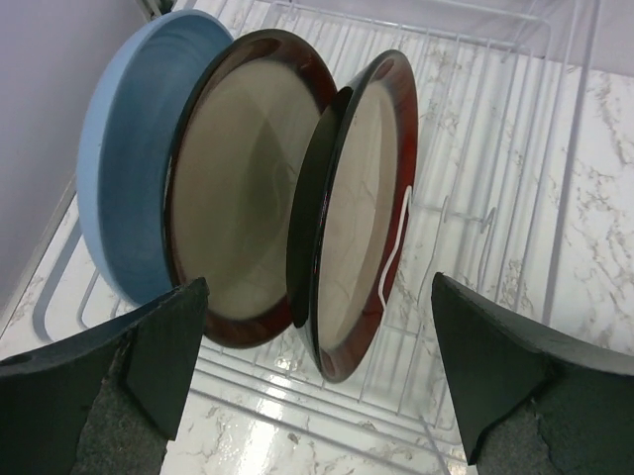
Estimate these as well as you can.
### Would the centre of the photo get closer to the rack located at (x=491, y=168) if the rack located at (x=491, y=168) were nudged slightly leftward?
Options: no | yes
yes

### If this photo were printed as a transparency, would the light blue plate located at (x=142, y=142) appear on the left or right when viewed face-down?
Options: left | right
right

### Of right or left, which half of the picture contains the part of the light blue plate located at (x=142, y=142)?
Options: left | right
left

